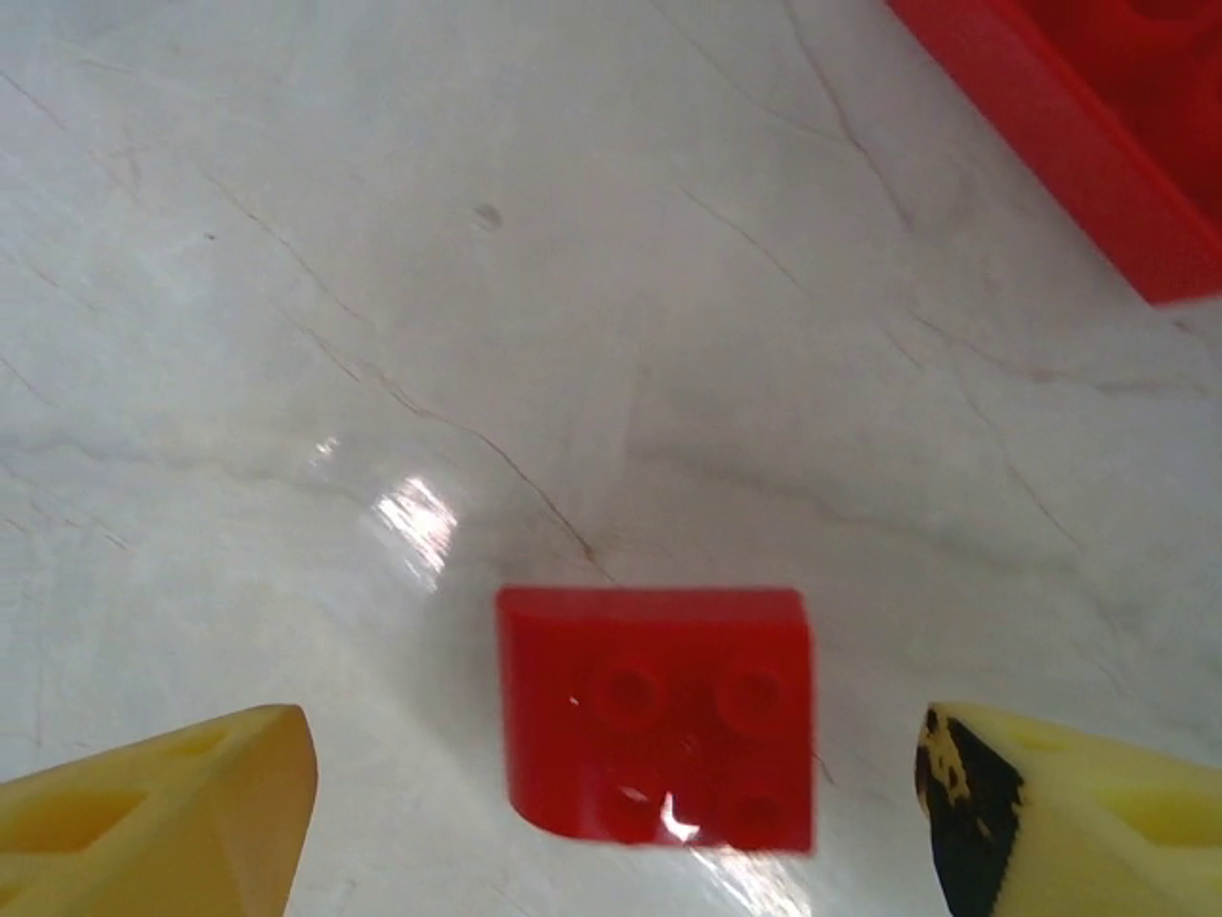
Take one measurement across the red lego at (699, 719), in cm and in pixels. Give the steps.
Actual span ≈ 4.3 cm
Edges: (505, 718), (813, 721)
Span in the image = √((813 - 505)² + (721 - 718)²) = 308 px
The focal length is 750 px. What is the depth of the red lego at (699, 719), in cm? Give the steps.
Distance from the camera = focal length × actual span / span in the image = 750 × 4.3 / 308 = 10.5 cm
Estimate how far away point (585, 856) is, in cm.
12.3
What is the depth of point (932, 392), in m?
0.107
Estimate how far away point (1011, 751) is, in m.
0.075
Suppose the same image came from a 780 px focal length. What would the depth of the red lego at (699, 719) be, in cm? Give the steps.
Distance from the camera = focal length × actual span / span in the image = 780 × 4.3 / 308 = 10.9 cm
